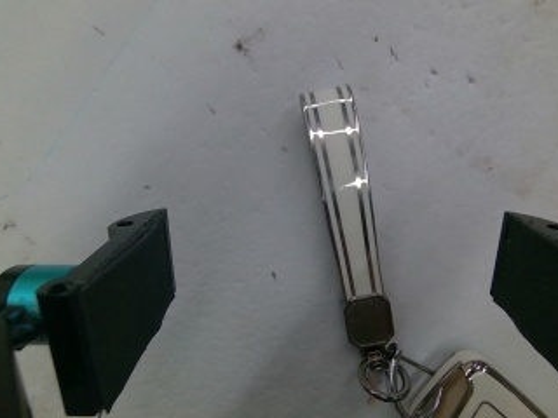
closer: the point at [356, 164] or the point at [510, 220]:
the point at [510, 220]
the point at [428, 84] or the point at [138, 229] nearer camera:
the point at [138, 229]
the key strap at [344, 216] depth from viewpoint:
13 cm
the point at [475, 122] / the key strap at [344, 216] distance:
6 cm
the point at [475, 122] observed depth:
14 cm
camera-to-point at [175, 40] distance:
15 cm
